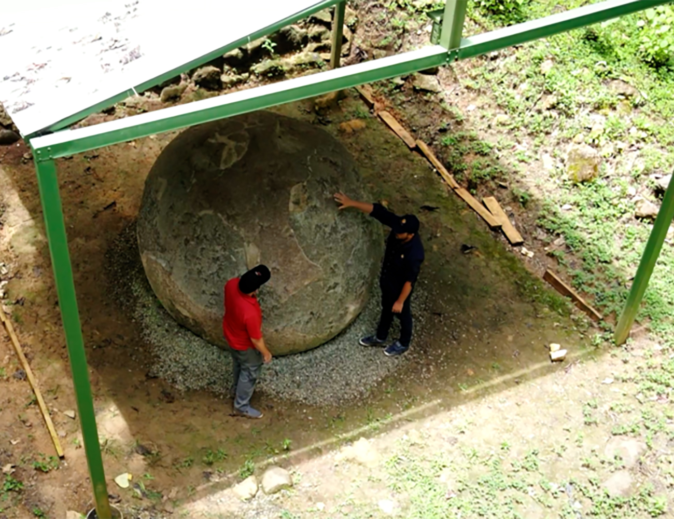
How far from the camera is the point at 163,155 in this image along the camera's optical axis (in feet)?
20.8

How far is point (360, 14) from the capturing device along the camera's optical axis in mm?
10250

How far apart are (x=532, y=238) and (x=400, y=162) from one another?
1.63 meters

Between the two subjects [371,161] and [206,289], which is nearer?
[206,289]

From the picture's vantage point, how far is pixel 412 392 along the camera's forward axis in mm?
6414

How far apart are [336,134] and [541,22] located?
4.12 m

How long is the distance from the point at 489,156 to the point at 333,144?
8.68ft

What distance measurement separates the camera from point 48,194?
13.6ft

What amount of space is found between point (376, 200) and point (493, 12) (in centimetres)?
317

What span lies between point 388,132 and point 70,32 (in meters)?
4.87

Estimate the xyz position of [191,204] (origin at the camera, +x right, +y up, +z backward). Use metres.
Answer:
(-1.04, 0.40, -6.01)

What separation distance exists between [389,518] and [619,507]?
160cm

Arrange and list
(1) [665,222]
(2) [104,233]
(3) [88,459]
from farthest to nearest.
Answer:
(2) [104,233] → (1) [665,222] → (3) [88,459]

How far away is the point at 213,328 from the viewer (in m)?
6.22

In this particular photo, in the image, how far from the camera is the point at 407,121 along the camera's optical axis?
9141 mm

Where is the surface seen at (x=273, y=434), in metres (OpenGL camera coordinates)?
(-0.46, -1.26, -6.07)

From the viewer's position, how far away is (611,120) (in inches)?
336

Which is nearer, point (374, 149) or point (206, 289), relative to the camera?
point (206, 289)

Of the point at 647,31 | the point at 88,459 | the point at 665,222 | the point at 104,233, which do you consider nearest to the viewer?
the point at 88,459

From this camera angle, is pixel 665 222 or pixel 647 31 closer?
pixel 665 222

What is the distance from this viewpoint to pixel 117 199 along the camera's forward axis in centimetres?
793

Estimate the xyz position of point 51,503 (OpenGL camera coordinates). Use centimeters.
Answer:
(-190, -162, -557)

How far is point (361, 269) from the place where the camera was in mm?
6348
